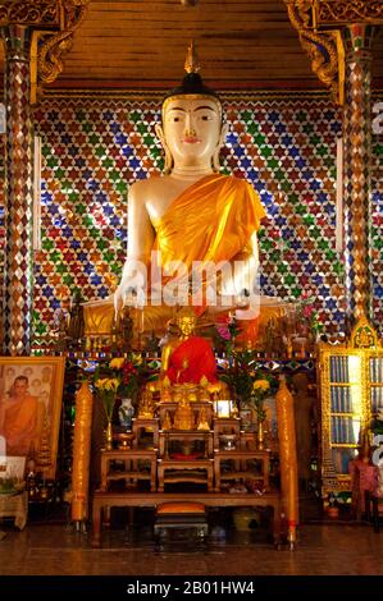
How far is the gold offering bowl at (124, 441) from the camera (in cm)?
661.7
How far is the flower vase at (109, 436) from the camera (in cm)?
651.0
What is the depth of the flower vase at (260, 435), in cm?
651.6
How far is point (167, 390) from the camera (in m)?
6.84
